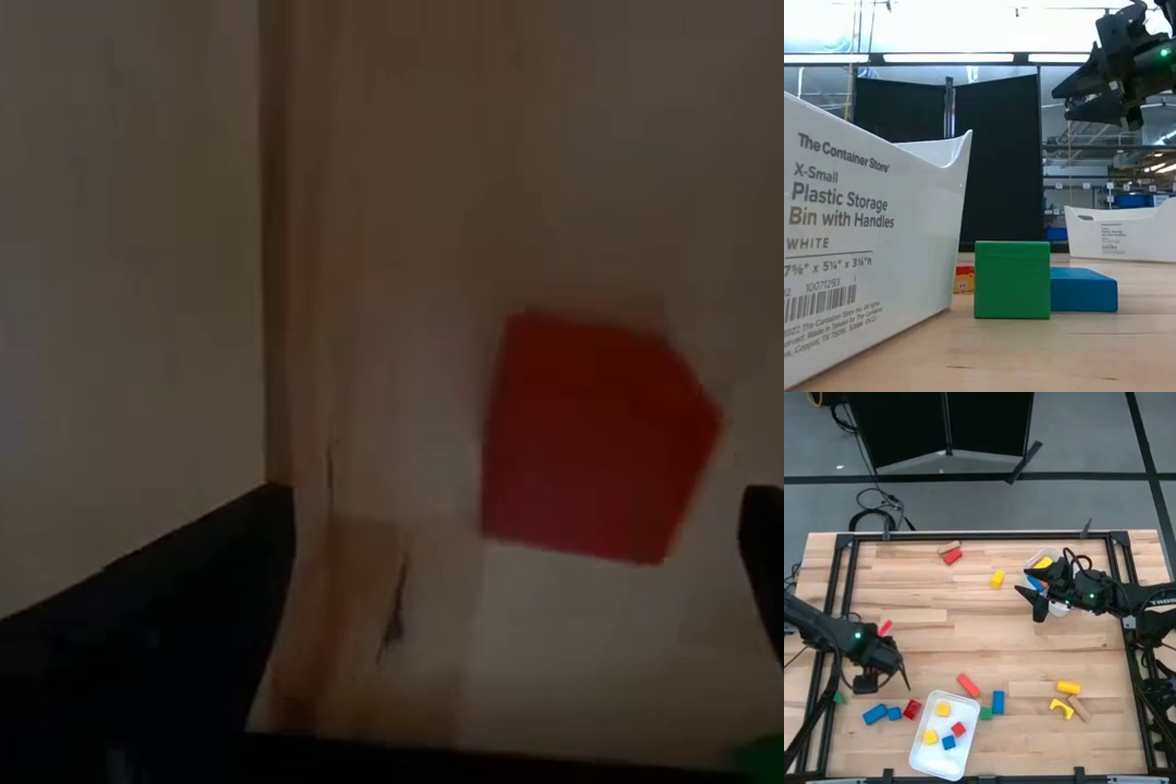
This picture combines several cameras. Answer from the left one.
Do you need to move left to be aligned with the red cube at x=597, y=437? Nope
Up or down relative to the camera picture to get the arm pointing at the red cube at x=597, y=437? Up
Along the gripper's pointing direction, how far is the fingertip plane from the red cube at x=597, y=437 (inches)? 0.2 in
